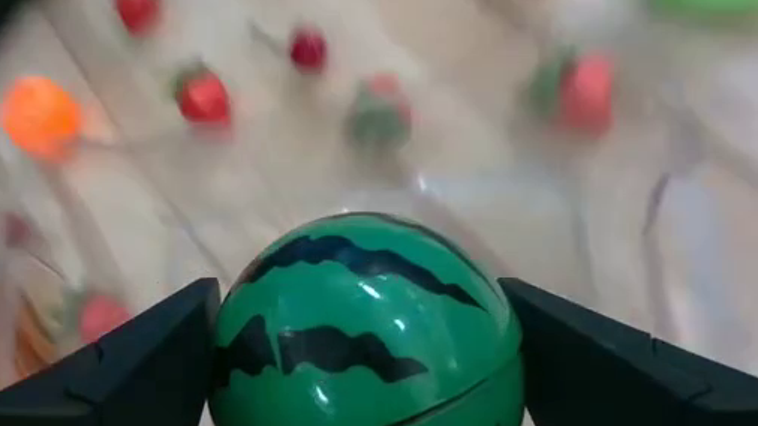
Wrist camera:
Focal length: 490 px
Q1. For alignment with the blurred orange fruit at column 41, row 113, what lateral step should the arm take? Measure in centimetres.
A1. left 20.9 centimetres

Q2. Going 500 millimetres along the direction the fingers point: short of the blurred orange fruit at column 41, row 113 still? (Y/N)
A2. N

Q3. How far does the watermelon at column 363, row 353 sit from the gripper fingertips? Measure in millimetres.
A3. ~34 millimetres

